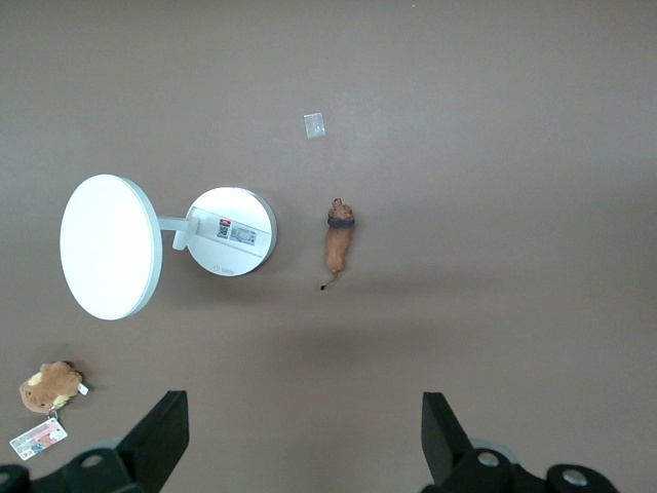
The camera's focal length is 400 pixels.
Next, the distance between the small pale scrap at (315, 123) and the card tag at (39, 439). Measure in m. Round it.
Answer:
~0.63 metres
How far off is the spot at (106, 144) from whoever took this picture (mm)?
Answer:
547 millimetres from the camera.
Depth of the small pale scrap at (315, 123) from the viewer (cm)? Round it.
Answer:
53 centimetres.
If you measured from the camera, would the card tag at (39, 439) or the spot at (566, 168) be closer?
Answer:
The spot at (566, 168) sits closer.
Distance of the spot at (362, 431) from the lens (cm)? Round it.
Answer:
Around 58 centimetres.
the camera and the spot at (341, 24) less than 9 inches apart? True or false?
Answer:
False.
